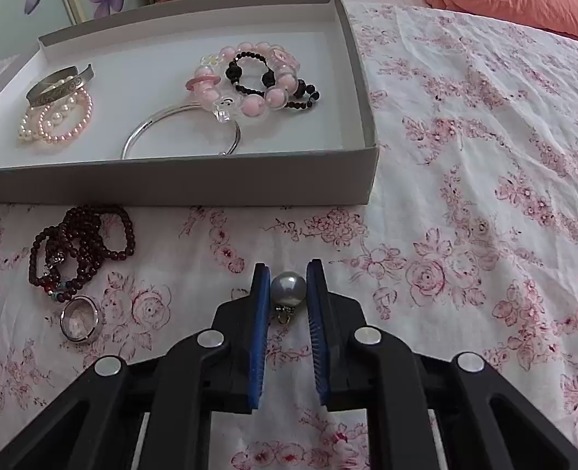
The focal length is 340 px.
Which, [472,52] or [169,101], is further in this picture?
[472,52]

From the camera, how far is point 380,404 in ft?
0.187

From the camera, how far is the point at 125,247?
144 millimetres

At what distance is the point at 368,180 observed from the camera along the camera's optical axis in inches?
5.22

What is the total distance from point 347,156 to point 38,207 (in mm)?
177

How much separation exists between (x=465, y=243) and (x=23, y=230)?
233 millimetres

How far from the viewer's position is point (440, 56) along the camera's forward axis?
218 millimetres

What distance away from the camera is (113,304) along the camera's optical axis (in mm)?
130

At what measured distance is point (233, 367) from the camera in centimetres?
7.2

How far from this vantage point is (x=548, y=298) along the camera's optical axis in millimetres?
115

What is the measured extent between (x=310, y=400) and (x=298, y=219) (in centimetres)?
7.6

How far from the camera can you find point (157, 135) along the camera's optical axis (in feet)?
0.599

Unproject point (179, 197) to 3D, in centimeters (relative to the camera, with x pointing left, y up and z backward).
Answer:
(4.9, 1.6, -14.6)

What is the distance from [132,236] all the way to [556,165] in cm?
23.9

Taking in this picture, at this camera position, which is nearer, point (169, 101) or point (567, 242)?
point (567, 242)

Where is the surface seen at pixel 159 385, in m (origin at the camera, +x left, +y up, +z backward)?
(0.026, -0.031, -0.060)

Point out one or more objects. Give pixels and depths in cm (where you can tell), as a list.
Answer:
- ring (79, 319)
- grey pearl earring (289, 289): 12.5 cm
- flowered bedsheet (506, 162): 15.7 cm
- dark red bead string (81, 249)

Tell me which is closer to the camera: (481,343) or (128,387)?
(128,387)
